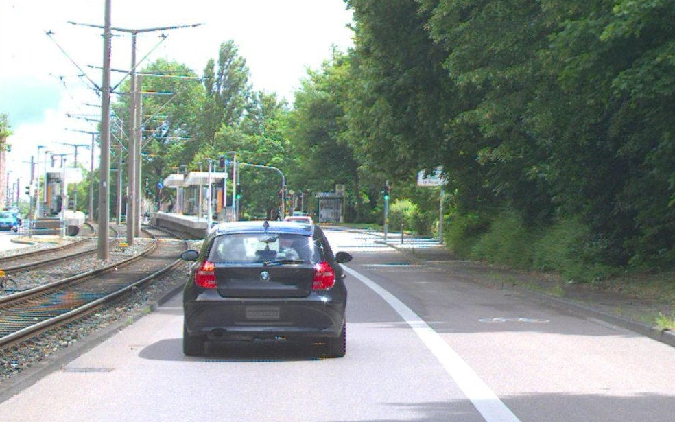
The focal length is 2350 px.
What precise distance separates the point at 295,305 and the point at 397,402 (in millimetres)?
4253

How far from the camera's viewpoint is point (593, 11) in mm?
40881

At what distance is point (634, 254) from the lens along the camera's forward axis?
4741cm

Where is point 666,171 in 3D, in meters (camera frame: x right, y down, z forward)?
(6.25, -0.76, 44.58)

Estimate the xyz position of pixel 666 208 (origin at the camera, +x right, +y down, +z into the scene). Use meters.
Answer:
(5.97, -0.06, 42.57)

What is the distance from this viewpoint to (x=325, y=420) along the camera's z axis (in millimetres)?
17587

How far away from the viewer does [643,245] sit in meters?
47.9

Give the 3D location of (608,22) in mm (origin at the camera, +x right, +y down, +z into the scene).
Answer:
(4349, -2995, 37684)

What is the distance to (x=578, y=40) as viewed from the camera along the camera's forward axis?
3850 centimetres

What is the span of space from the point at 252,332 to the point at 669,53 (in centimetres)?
1524

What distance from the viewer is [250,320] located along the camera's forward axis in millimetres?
23406

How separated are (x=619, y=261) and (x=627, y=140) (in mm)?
2733

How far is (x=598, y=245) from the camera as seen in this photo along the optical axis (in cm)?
4867

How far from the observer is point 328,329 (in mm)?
23493

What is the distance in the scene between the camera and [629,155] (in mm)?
48943
